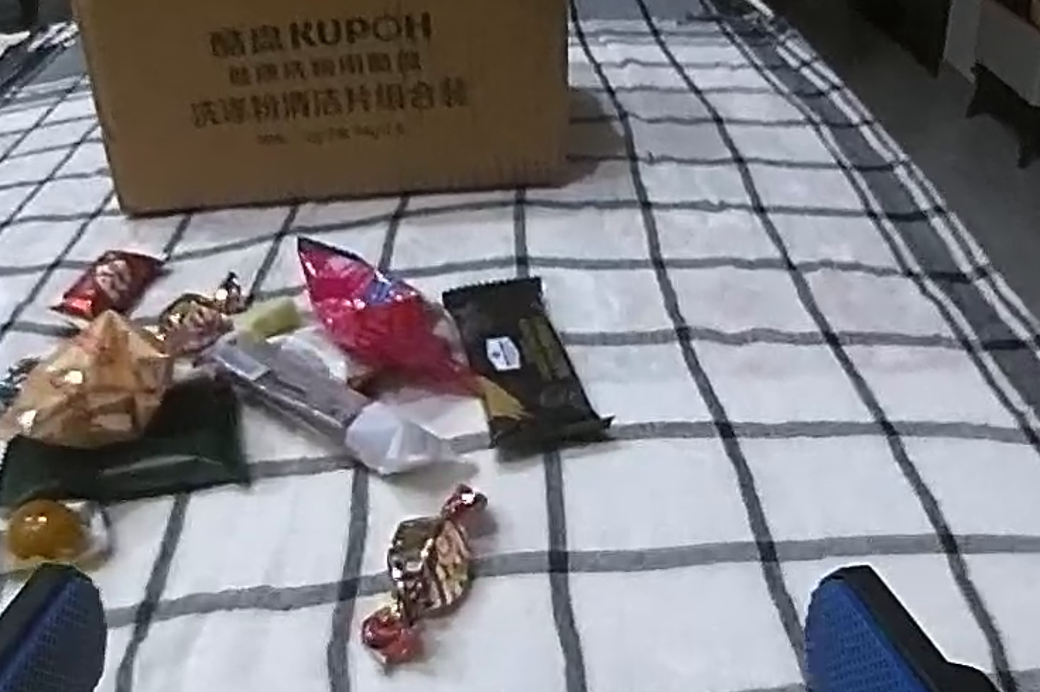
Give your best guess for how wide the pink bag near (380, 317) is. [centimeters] 3.7 cm
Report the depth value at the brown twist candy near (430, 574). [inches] 9.2 in
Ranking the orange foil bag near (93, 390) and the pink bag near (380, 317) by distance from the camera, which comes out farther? the pink bag
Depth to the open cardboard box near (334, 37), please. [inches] 15.2 in
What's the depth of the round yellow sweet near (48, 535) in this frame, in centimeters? 25.1 cm
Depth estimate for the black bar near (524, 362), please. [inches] 12.3 in
